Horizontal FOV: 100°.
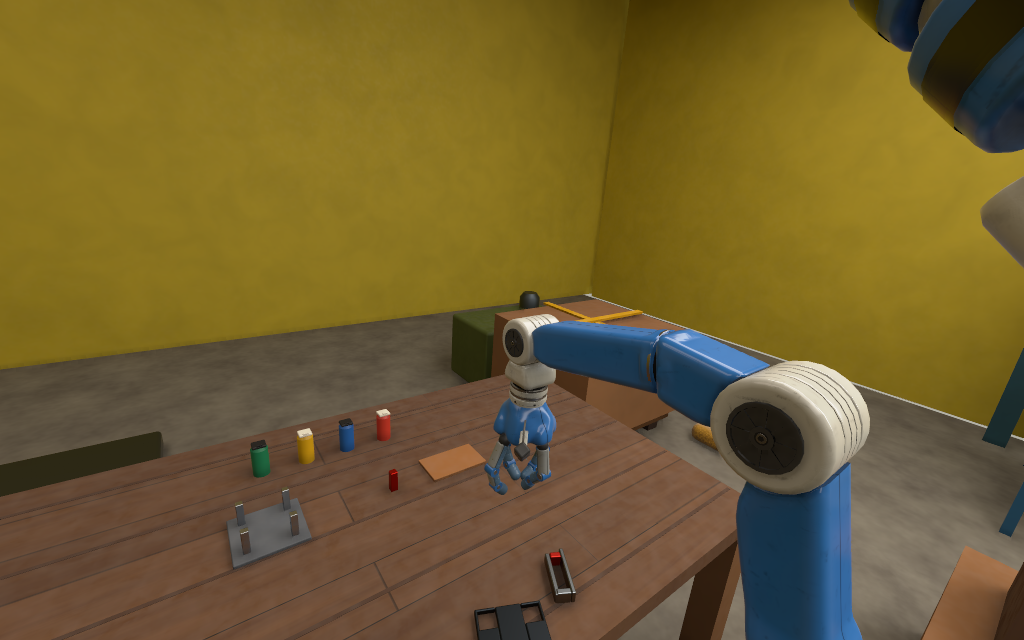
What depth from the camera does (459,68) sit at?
15.206ft

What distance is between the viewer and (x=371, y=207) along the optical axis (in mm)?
4501

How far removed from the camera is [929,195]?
3566mm

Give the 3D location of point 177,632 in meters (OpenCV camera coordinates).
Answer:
(-0.627, 0.586, 0.815)

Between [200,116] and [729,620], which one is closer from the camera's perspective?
[729,620]

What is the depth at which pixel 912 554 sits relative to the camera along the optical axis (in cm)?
211.5

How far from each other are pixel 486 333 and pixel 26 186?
339.0 cm

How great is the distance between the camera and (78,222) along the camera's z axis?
3.26 m

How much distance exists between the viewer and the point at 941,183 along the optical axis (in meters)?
3.50

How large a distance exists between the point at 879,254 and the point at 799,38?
2186 mm

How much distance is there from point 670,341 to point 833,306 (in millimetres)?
4781

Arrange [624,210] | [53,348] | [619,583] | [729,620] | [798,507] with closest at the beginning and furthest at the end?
1. [798,507]
2. [619,583]
3. [729,620]
4. [53,348]
5. [624,210]

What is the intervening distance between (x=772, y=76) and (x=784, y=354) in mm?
2837

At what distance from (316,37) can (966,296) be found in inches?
229.06

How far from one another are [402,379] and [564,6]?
4.76m

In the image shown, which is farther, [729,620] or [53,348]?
[53,348]

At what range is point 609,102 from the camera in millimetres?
6004

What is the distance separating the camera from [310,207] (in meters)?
4.16

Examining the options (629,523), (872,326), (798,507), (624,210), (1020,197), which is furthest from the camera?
(624,210)

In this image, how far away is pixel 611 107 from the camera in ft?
19.85

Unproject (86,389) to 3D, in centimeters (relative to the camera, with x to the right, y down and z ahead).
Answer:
(-298.3, 48.7, 304.8)

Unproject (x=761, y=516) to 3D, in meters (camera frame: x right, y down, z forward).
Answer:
(0.215, 0.169, 0.374)
